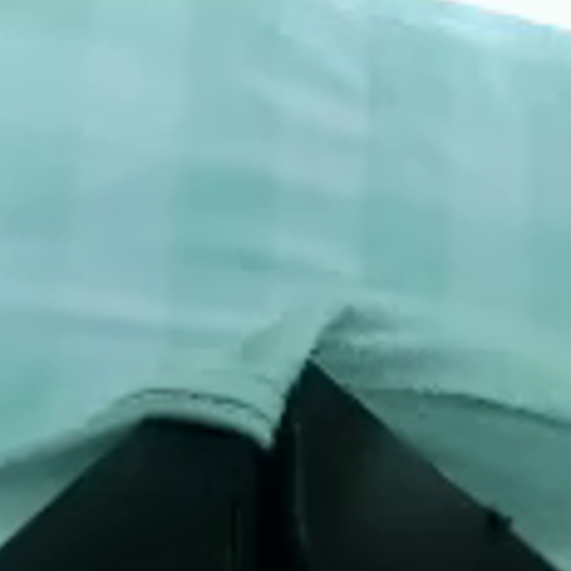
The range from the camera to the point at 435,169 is 48.2 cm.
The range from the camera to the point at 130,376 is 41.2 cm.
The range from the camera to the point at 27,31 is 42.7 cm.
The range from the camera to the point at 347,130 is 47.1 cm.
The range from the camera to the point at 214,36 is 45.9 cm.
